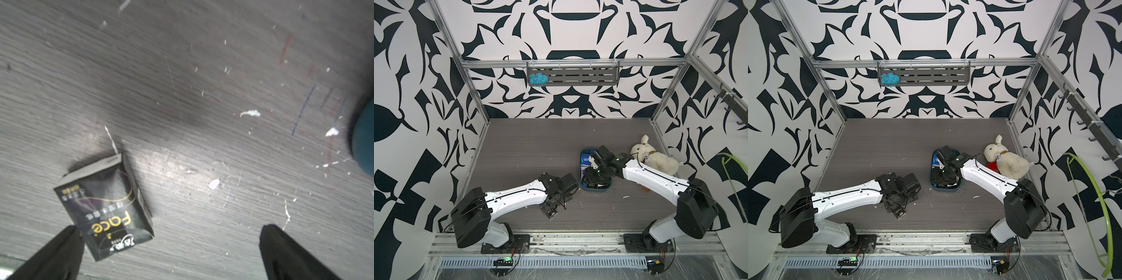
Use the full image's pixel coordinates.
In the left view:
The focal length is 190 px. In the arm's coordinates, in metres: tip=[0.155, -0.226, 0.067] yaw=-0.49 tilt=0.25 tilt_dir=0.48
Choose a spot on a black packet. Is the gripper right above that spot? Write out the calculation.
Black packet: pixel (104, 206)
Where the gripper would land: (156, 176)
Offset right in the image: about -0.036 m
Offset up in the image: about -0.005 m
Image right, in the arm's axes = (cos(yaw), sin(yaw)) = (cos(-0.49), sin(-0.49)) = (0.882, -0.471)
Image up, in the arm's axes = (-sin(yaw), cos(yaw)) = (0.471, 0.882)
Move = offset right * image right + offset up * image up = -0.036 * (0.882, -0.471) + (-0.005) * (0.471, 0.882) = (-0.034, 0.013) m
Goal = tip + move = (0.155, -0.226) + (-0.034, 0.013) = (0.121, -0.213) m
Distance to move = sqrt((-0.034)^2 + 0.013^2) = 0.036 m
Lined up (within 0.02 m)? 0.036 >= 0.02, so no
